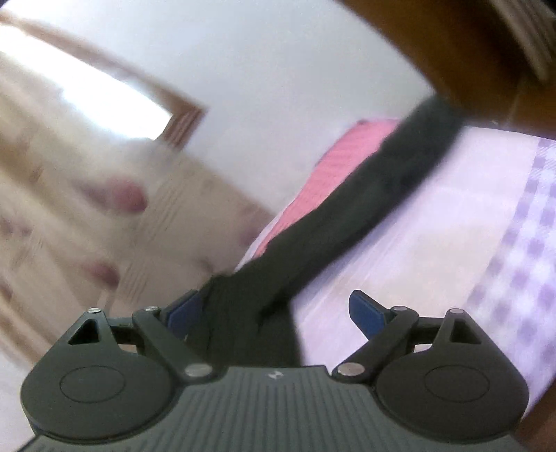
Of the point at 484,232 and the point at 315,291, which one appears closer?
the point at 484,232

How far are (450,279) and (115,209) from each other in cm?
69.4

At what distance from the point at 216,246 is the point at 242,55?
0.485m

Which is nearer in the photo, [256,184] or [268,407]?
[268,407]

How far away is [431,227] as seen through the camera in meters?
0.263

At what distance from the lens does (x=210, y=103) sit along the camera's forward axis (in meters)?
0.537

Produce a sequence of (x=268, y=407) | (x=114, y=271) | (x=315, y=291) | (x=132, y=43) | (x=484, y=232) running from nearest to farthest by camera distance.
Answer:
1. (x=268, y=407)
2. (x=484, y=232)
3. (x=315, y=291)
4. (x=132, y=43)
5. (x=114, y=271)

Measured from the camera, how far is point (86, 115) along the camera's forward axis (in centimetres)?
48.9

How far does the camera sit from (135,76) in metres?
0.481

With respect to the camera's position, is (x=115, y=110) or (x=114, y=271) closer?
(x=115, y=110)

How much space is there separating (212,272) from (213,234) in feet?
0.367

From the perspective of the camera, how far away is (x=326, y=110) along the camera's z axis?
554mm

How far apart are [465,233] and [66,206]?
0.859m

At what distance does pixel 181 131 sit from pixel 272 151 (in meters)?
0.226

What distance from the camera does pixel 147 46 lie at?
456 millimetres

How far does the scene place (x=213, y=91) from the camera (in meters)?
0.527

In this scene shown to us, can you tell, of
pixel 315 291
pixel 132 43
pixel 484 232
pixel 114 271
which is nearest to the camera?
pixel 484 232

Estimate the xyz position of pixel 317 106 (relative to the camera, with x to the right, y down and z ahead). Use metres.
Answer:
(0.084, -0.305, 0.550)

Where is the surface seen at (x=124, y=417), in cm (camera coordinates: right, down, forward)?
(-3.1, 3.5, 3.5)

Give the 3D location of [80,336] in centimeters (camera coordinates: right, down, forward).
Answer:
(-6.9, 3.4, 6.5)

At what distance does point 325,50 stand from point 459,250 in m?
0.534

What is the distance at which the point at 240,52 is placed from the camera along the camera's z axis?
1.611 feet

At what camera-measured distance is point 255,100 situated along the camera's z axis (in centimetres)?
54.2
